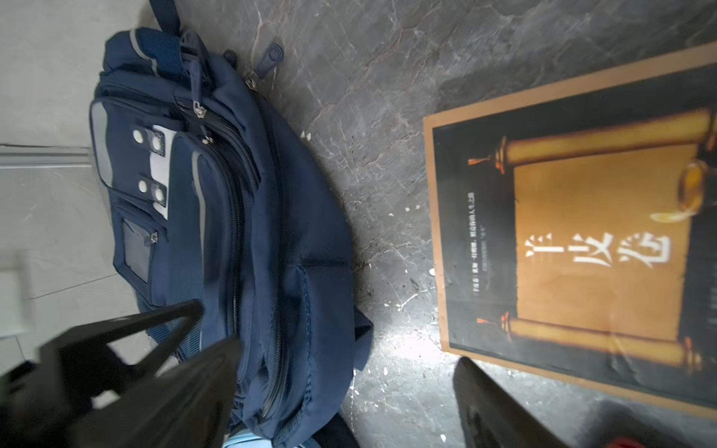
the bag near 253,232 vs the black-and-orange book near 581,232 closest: The black-and-orange book.
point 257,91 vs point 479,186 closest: Point 479,186.
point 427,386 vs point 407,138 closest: Point 407,138.
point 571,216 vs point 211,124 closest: Point 571,216.
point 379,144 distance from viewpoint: 18cm.
